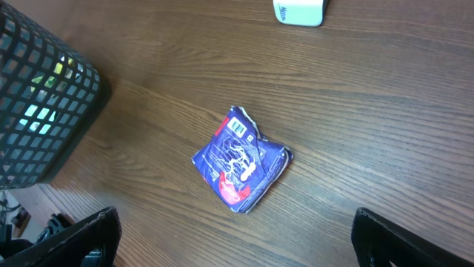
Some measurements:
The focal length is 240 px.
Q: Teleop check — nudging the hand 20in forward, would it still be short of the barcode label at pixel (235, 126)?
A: No
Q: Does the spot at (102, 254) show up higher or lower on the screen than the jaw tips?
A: Lower
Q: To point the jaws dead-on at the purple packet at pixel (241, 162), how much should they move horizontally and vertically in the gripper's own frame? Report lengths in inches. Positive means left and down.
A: -0.3, 4.8
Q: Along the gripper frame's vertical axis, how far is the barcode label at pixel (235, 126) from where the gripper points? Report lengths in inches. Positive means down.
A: 3.2
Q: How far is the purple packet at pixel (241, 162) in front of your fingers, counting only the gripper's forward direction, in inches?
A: 9.5
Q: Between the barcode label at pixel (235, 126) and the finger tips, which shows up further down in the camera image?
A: The finger tips
